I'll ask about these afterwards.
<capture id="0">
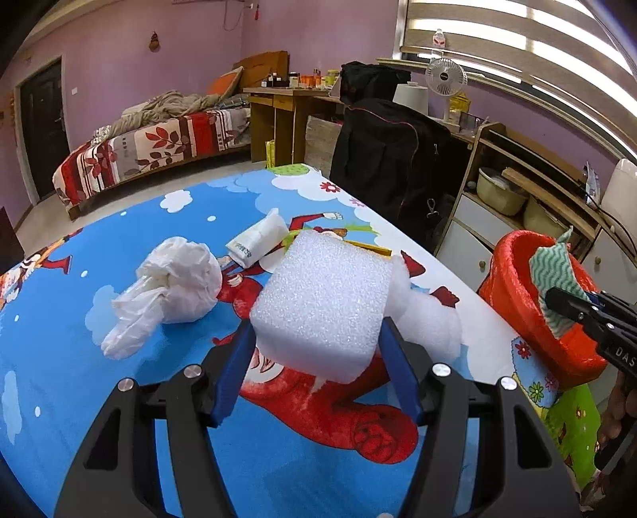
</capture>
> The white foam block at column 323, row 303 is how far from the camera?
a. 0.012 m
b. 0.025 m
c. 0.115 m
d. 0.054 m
c
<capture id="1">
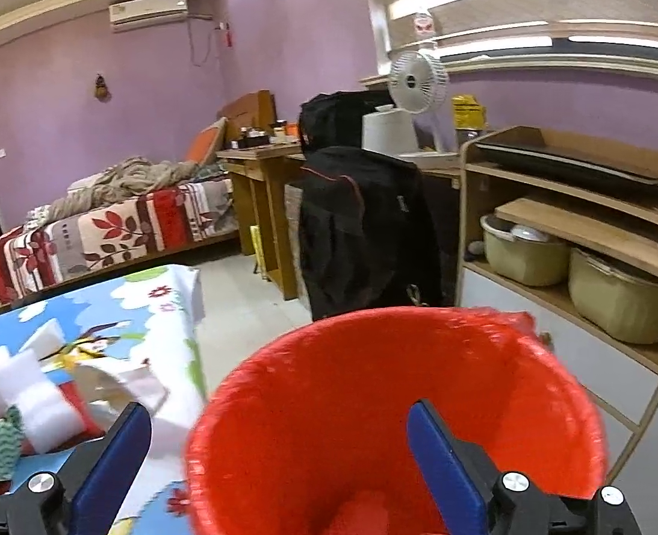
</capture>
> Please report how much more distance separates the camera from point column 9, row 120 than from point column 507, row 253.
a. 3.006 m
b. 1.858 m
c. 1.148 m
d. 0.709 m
b
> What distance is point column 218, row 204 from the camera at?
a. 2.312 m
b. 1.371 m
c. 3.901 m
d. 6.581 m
a
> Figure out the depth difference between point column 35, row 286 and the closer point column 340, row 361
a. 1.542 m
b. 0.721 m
a
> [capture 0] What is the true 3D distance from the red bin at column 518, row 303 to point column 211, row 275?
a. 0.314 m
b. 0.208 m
a
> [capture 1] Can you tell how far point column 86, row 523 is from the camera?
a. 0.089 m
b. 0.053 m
b
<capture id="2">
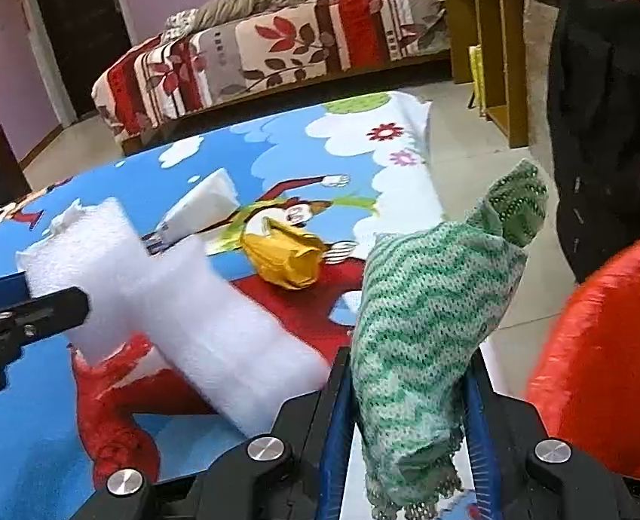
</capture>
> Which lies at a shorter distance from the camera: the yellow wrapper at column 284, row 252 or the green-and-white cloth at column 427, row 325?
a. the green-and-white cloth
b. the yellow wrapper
a
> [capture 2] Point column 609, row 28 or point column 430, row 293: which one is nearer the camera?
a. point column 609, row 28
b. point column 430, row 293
b
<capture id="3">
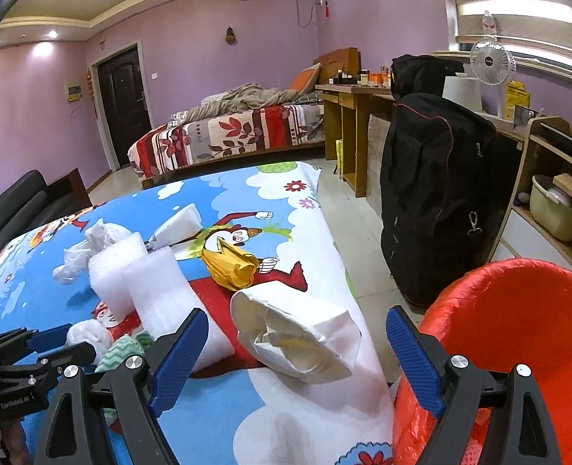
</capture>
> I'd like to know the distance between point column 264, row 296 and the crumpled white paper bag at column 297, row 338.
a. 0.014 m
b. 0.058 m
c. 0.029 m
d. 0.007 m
c
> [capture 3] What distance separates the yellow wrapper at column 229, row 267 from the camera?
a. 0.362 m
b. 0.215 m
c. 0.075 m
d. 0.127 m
b
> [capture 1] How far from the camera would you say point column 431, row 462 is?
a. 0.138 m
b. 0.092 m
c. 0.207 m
b
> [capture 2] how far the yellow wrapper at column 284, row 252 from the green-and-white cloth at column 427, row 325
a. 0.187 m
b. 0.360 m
a
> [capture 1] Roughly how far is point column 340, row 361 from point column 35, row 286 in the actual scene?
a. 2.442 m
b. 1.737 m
a
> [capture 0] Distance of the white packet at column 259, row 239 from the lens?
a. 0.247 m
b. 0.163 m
a
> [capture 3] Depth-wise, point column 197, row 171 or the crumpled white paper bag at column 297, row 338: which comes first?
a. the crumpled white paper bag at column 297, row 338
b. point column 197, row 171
a
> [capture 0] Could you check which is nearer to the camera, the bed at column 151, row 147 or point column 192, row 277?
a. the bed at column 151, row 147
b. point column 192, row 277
b
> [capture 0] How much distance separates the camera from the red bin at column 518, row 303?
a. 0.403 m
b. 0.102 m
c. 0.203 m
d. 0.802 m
c
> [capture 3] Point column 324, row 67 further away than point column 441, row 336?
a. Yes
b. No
a
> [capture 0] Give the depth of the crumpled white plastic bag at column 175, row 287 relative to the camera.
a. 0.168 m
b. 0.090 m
a
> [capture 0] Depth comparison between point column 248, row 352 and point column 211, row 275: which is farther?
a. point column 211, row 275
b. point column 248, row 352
a
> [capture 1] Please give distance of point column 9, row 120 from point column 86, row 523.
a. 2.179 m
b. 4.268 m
b
